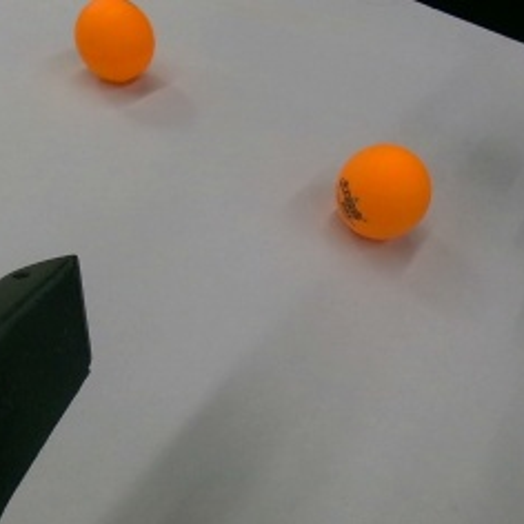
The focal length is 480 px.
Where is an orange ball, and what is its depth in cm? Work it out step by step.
Location: (114, 25)
Edge pixels: (76, 42), (154, 42)
Span in the image = 154 − 76 = 78 px
Physical span ≈ 3.8 cm
Depth = focal length × physical span ÷ span in the image = 480 × 3.8 ÷ 78 = 23.4 cm
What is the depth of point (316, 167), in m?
0.243
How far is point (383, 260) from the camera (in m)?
0.209
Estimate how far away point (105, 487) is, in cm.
13.5
